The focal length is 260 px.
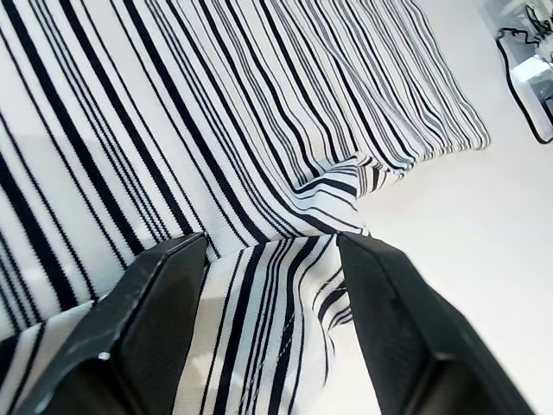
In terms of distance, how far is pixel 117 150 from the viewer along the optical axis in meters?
0.095

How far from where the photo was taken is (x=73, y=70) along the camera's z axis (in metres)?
0.093

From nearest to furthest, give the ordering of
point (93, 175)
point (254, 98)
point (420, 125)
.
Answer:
point (93, 175) → point (254, 98) → point (420, 125)

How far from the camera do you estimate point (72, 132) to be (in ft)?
0.292

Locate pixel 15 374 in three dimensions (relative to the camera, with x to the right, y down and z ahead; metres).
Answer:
(-0.068, 0.039, 0.066)

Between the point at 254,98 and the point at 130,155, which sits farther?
the point at 254,98

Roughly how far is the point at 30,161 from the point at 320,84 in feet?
0.481

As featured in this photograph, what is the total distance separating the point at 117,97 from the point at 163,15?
0.168ft

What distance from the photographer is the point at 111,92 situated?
99mm

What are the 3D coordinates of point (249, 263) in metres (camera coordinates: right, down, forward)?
(-0.011, 0.016, 0.107)

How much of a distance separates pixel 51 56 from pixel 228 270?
0.099 meters

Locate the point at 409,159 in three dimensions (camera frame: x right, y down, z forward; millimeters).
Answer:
(96, -46, 187)

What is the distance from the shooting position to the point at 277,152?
0.429 feet

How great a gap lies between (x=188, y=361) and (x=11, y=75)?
0.112m

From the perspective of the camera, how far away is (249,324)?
9.9cm

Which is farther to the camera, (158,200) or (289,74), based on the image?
(289,74)

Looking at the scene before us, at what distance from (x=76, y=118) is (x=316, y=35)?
153mm

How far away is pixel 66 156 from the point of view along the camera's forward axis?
86 millimetres

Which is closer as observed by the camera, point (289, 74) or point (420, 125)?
point (289, 74)

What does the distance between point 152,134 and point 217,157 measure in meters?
0.026

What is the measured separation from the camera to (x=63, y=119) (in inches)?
3.49

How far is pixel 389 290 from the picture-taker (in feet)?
0.208

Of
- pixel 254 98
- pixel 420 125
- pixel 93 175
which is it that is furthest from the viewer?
pixel 420 125
